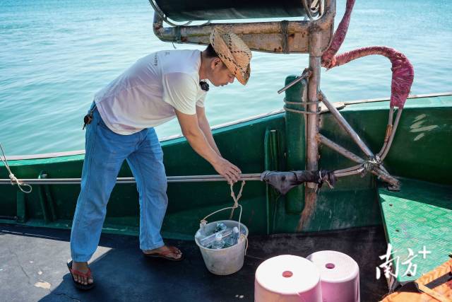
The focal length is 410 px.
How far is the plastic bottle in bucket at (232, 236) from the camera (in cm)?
283.4
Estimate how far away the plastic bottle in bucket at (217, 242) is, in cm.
281.1
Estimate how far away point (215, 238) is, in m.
2.863
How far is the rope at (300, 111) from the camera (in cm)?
279.1
